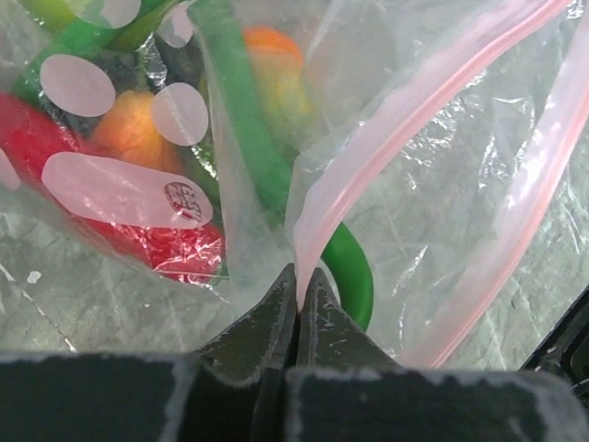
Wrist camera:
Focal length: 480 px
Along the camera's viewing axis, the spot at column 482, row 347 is 32.9 centimetres out.
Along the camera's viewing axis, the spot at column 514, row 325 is 33.8 centimetres out.
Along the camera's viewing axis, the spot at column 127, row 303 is 27.7 centimetres out.
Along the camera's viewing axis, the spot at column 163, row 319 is 28.0 centimetres out.
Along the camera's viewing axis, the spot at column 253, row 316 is 10.0 centimetres out.
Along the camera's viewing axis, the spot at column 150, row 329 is 27.8 centimetres out.
